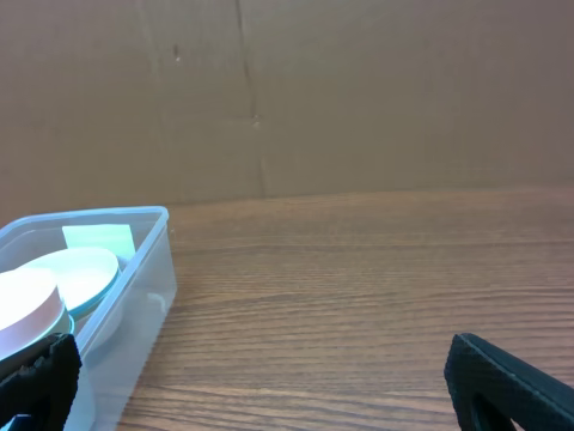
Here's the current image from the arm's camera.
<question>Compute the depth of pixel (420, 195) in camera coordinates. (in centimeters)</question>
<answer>It's about 59.7 cm away.</answer>
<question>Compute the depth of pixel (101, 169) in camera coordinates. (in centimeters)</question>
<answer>It's about 63.9 cm away.</answer>
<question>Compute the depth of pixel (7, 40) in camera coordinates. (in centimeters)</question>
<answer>It's about 55.3 cm away.</answer>
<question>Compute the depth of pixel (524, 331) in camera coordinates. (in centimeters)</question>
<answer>It's about 34.1 cm away.</answer>
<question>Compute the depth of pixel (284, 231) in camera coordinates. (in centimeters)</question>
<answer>It's about 53.6 cm away.</answer>
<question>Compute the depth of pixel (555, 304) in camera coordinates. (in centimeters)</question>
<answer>It's about 36.6 cm away.</answer>
